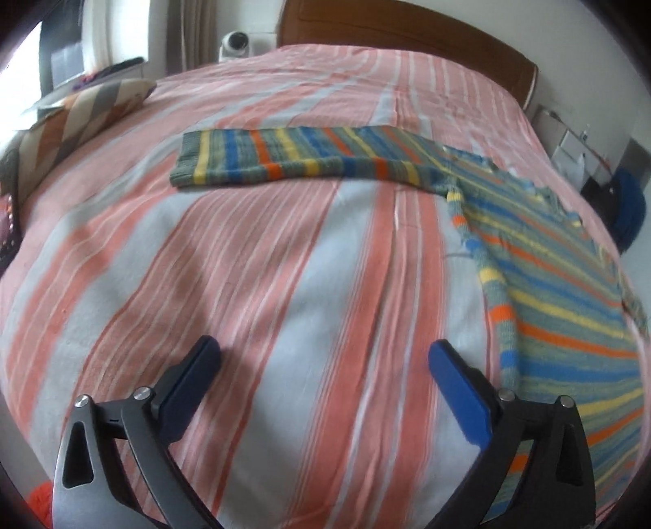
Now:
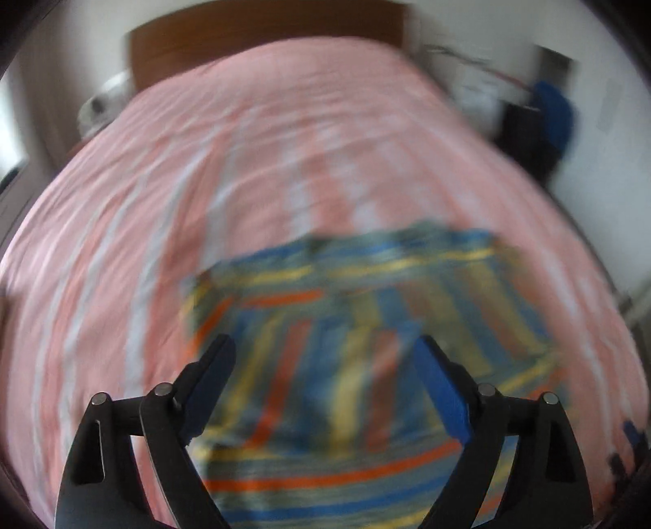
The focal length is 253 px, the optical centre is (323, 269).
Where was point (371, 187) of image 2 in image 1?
[514, 163]
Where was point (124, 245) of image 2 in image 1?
[343, 101]
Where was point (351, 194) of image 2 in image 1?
[504, 159]
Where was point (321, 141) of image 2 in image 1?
[475, 129]
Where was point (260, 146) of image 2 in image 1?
[434, 110]
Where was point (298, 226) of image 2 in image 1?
[480, 153]
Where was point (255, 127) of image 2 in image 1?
[424, 101]
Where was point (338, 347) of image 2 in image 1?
[521, 205]
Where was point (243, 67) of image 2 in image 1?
[393, 62]
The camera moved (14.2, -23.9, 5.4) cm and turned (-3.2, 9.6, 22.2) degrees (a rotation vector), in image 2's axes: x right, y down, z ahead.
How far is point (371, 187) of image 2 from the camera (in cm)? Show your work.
In image 1: (514, 163)
Lens distortion: too large to triangulate
Depth by eye ≈ 35.6 cm
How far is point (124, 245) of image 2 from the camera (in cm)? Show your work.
In image 1: (343, 101)
Lens distortion: too large to triangulate
Depth by eye ≈ 26.5 cm
